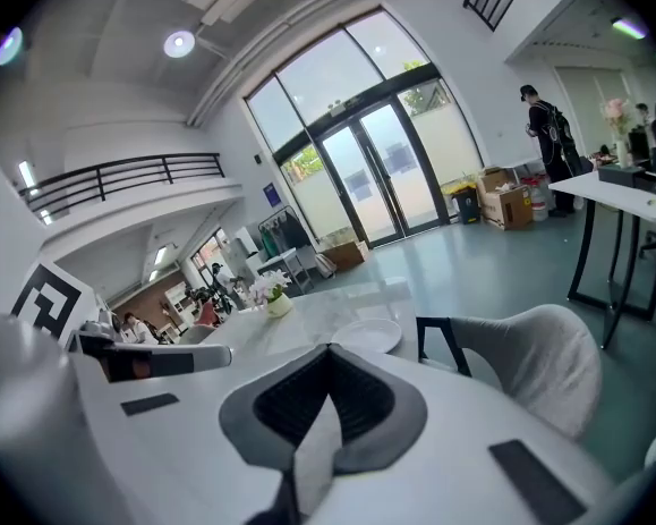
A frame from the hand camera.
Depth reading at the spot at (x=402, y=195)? Somewhere near 2.73 m.
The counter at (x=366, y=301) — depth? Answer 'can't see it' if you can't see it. That's 0.54 m.
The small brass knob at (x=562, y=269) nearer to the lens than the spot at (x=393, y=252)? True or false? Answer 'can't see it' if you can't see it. can't see it
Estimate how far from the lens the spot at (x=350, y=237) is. Somewhere near 3.37 m.
